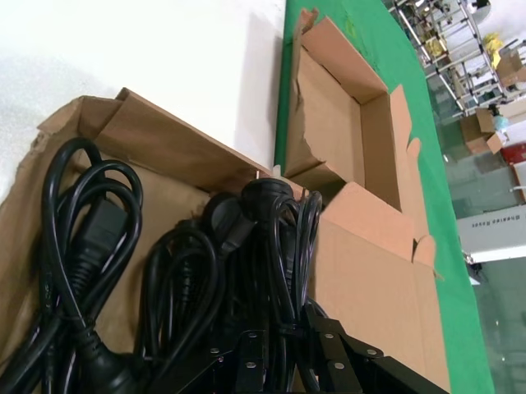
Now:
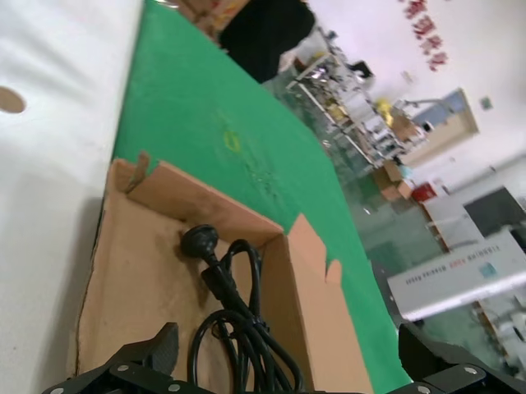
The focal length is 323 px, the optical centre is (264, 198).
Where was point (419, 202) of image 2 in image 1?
[510, 163]
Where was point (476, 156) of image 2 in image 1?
out of view
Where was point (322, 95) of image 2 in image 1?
[422, 26]
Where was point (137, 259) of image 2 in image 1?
[302, 77]
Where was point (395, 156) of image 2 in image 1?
[493, 105]
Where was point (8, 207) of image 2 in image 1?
[247, 27]
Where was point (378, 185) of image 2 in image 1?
[464, 135]
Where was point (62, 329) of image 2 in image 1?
[272, 94]
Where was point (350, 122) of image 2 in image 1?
[448, 61]
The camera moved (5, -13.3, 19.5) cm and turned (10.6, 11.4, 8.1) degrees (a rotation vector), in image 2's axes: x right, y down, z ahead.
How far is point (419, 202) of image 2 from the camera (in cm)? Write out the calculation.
In image 1: (510, 163)
Lens distortion: small
Corrected for the turn = (510, 163) rotated by (-10.6, -11.4, -8.1) degrees = (417, 198)
Disparity in y = 198 - 202 = -4 px, too small to triangulate
Depth ≈ 662.6 cm
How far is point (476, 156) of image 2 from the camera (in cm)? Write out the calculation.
In image 1: out of view, so can't triangulate
Depth ≈ 620.4 cm
